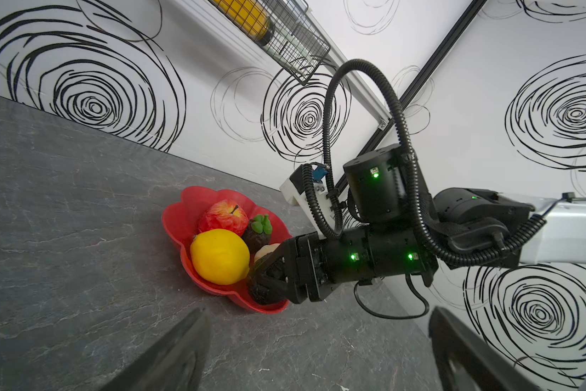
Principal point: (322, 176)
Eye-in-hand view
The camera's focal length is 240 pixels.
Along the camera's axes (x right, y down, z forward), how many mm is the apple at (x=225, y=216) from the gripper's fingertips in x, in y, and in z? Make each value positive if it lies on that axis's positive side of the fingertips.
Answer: (-152, 0, 286)
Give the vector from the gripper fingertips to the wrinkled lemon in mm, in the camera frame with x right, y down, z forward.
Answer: (-140, 44, 239)
